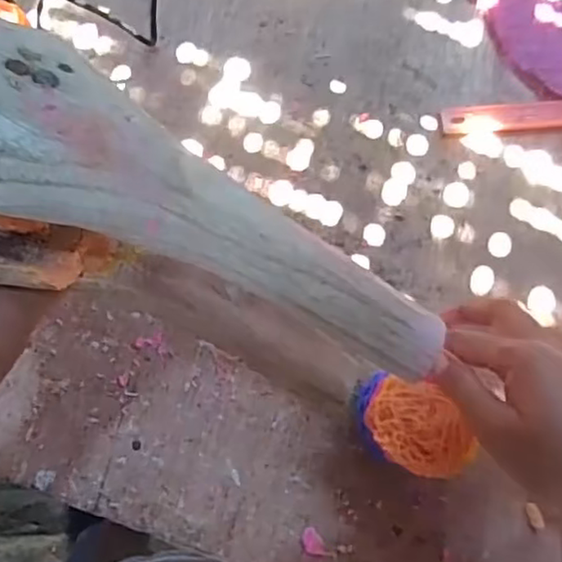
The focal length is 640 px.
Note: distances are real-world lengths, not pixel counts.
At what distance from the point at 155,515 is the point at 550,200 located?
1.166ft

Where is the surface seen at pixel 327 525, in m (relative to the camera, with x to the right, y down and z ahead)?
(0.026, 0.154, 0.417)

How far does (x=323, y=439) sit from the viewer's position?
0.428 meters

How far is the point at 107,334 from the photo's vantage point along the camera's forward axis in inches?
16.12

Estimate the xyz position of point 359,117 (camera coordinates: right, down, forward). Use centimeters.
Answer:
(5.4, -12.0, 48.2)

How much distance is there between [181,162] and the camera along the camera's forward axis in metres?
0.183

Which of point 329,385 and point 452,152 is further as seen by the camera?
point 452,152

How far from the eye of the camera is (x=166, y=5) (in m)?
0.469

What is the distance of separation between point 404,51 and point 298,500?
13.13 inches

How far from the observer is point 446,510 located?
1.427 feet

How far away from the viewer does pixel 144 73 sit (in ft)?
1.490

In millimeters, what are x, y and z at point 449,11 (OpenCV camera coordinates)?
(124, -206, 514)

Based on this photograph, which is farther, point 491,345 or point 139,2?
point 139,2

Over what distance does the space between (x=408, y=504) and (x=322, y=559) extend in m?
0.066

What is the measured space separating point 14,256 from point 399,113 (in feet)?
1.186

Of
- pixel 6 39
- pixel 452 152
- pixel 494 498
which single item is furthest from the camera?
pixel 452 152

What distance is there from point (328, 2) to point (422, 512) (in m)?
0.370

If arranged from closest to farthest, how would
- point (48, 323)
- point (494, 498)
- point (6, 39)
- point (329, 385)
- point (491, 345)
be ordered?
point (6, 39), point (329, 385), point (491, 345), point (48, 323), point (494, 498)

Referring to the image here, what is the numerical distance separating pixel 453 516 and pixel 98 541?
2.947ft

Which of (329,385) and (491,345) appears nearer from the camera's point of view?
(329,385)

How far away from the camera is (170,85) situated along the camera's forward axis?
0.457 meters

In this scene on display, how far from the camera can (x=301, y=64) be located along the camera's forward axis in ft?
1.578

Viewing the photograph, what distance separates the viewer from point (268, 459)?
41.8cm
